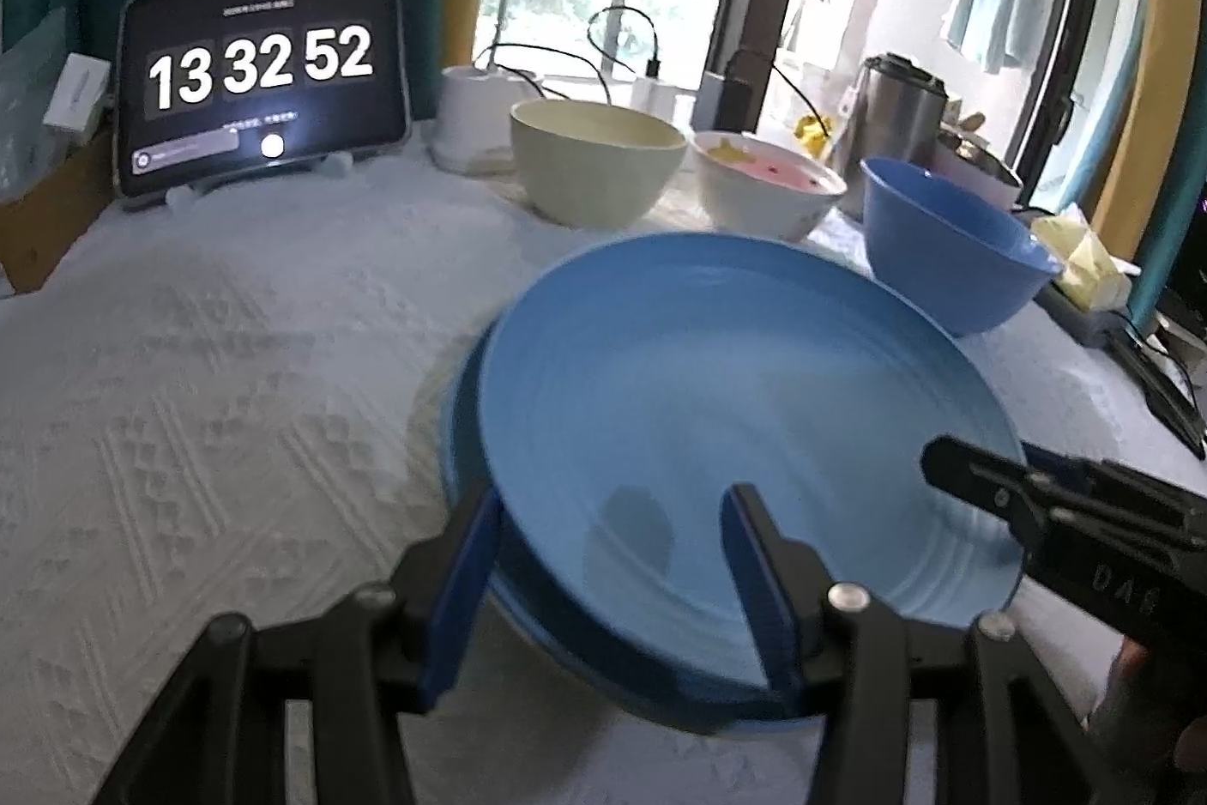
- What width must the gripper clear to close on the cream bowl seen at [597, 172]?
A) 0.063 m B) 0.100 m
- B
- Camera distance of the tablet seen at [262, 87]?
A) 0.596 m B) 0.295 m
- B
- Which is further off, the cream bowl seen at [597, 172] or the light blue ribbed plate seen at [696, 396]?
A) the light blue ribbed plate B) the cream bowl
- B
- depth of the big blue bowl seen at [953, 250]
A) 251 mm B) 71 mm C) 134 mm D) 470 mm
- A
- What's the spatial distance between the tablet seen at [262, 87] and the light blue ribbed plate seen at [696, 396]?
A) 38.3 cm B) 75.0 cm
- A
